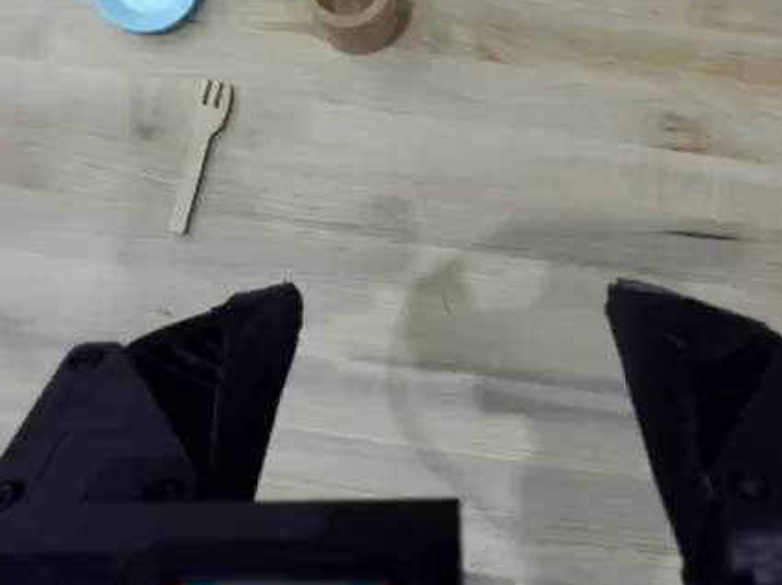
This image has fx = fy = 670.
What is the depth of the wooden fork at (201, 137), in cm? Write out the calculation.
Actual size ≈ 11.3 cm
Edge pixels: (169, 229), (221, 81)
Apparent size = √((221 - 169)² + (229 - 81)²) = 157 px
Distance from the camera = focal length × actual size / apparent size = 670 × 11.3 / 157 = 48.2 cm
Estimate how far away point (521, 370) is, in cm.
48.6
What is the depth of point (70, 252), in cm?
48.4
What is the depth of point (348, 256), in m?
0.485
